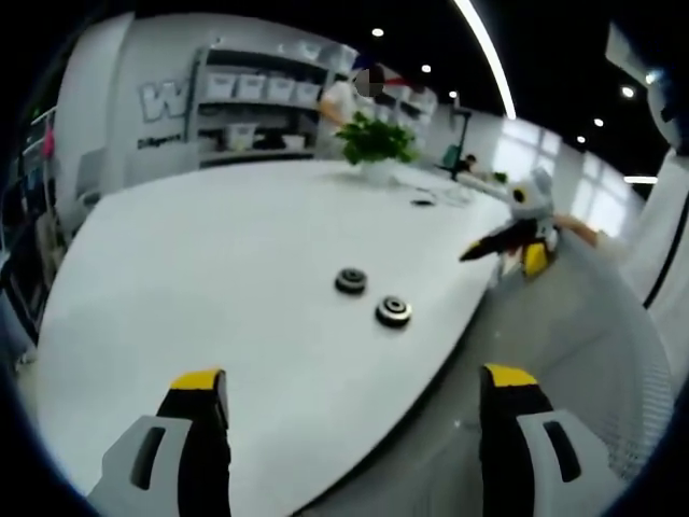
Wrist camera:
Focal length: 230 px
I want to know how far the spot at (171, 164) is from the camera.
The spot at (171, 164) is at a depth of 0.89 metres.
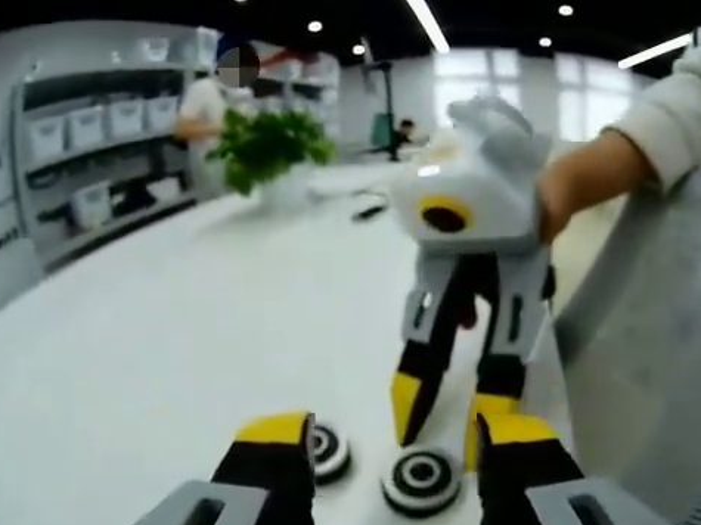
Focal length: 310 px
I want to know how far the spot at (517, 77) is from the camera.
The spot at (517, 77) is at a depth of 3.77 metres.
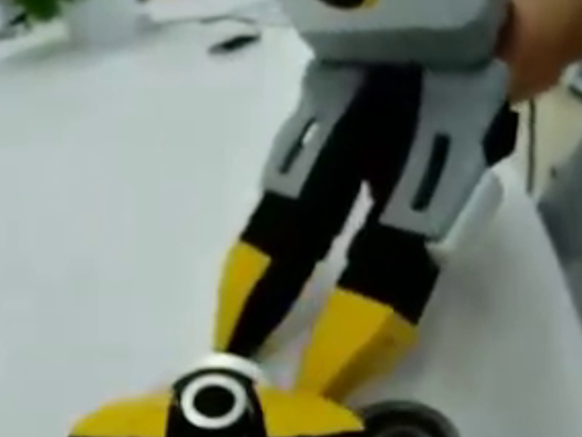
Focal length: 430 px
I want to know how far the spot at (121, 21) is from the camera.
The spot at (121, 21) is at a depth of 0.68 metres.
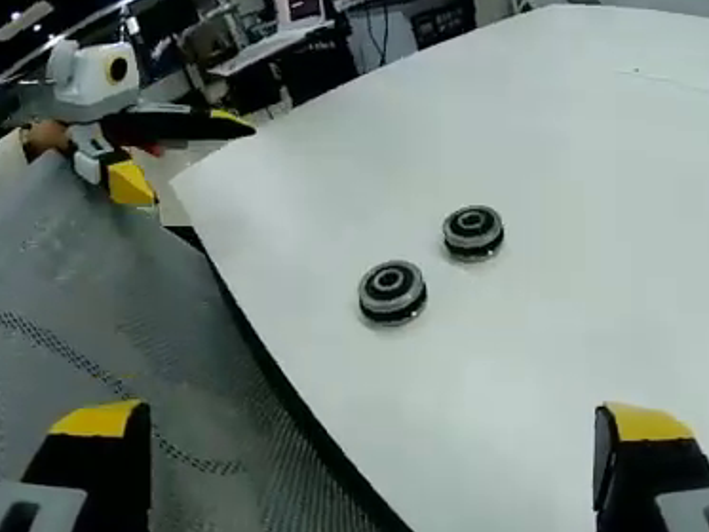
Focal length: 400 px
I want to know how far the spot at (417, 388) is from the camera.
The spot at (417, 388) is at a depth of 0.21 metres.
